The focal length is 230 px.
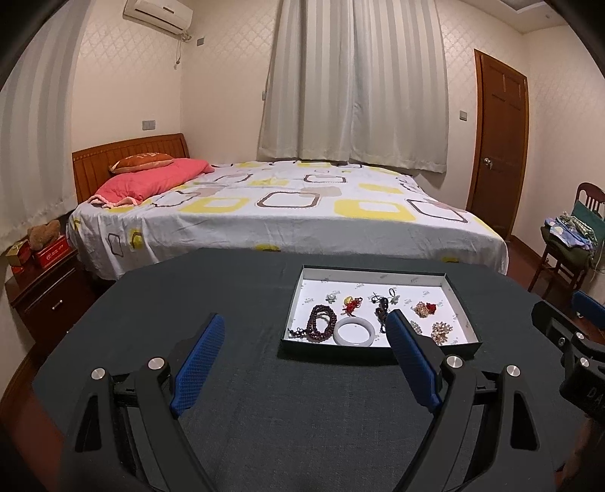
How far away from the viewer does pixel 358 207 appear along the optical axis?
74.2cm

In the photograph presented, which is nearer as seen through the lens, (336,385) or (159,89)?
(336,385)

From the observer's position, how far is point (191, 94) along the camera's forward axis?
66.67 inches

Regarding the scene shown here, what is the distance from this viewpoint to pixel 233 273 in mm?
547

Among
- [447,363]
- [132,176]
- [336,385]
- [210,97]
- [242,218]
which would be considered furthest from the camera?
[210,97]

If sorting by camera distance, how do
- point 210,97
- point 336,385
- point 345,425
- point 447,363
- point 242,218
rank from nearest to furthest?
point 447,363 → point 345,425 → point 336,385 → point 242,218 → point 210,97

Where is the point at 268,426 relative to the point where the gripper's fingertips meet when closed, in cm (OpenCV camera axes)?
(-4.5, 17.7, 9.3)

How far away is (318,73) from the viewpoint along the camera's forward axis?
58.34 inches

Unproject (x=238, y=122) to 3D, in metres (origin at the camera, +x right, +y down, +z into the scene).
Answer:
(-0.618, -1.201, 1.832)

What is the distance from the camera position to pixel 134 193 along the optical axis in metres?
0.924

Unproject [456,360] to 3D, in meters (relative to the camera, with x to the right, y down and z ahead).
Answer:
(0.057, 0.040, 0.067)

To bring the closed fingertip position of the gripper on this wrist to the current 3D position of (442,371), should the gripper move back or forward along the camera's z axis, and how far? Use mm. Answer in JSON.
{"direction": "back", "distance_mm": 65}

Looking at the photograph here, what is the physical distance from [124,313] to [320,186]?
36.61 inches

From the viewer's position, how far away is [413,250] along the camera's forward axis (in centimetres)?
63.8

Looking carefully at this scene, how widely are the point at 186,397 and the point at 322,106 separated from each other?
6.611 ft

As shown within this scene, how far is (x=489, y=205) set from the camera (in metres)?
1.831

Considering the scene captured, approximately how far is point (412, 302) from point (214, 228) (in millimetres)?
607

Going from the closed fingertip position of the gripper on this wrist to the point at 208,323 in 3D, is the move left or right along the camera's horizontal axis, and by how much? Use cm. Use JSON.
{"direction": "left", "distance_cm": 4.6}

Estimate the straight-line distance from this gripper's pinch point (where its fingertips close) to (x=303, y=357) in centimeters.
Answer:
23.1

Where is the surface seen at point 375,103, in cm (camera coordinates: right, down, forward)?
(57.8, -123.7, 155.9)

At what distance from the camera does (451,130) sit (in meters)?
1.597

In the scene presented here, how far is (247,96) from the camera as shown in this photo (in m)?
1.709

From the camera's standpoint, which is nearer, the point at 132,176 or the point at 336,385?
the point at 336,385

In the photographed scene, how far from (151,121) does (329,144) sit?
160.4 cm

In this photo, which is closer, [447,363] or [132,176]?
[447,363]

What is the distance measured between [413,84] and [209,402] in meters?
2.264

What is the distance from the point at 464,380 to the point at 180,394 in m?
0.098
